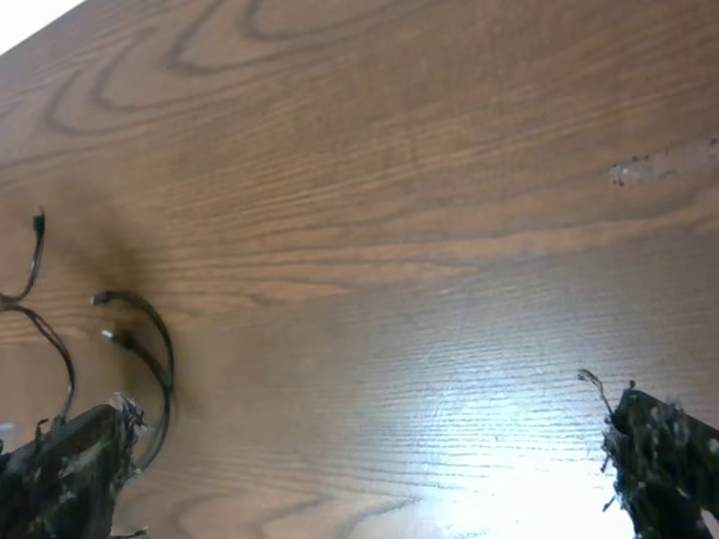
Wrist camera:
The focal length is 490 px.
What's the depth of point (306,363) in this frame? Tell me briefly.
=> 43.1cm from the camera.
From the camera, how far is point (12,346)? Answer in a sentence.
=> Point (12,346) sits about 61.6cm away.
point (501,84) or point (96,475) nearer to camera
Answer in a sentence.
=> Point (96,475) is the nearer one.
checking depth order, point (202,65) or point (498,273) nearer the camera? Answer in a sentence.
=> That would be point (498,273).
